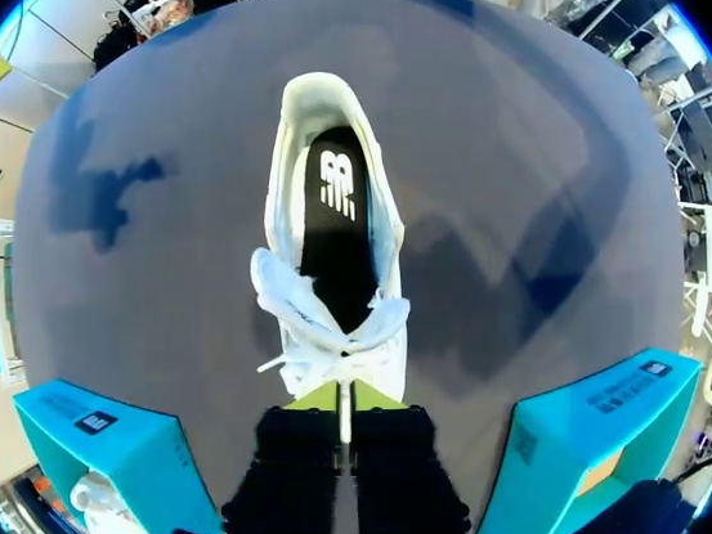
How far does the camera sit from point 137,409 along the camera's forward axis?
23.8cm

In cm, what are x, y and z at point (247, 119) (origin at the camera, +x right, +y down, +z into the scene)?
(-11.9, -16.7, 25.5)

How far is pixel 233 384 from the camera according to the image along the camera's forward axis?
24.9 cm

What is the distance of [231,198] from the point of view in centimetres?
25.3

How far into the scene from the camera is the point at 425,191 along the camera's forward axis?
0.255 metres

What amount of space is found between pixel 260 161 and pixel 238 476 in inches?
14.93

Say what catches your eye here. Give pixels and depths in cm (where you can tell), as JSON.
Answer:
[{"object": "shoe", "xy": [323, 335]}, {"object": "black insole", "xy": [337, 227], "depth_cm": 20.6}]

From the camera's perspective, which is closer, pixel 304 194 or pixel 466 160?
pixel 304 194

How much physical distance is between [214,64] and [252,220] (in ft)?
0.818

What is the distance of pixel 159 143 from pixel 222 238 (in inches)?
6.87

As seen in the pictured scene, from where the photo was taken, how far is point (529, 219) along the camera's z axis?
0.836 feet

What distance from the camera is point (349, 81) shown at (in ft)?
0.843

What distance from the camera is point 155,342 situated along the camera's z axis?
0.816 ft

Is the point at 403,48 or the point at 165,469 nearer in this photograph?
the point at 165,469

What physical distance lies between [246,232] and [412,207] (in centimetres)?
16.4

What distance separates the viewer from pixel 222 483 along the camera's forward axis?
0.803ft

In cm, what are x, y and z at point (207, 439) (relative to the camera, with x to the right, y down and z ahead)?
(-18.0, 21.0, 24.7)
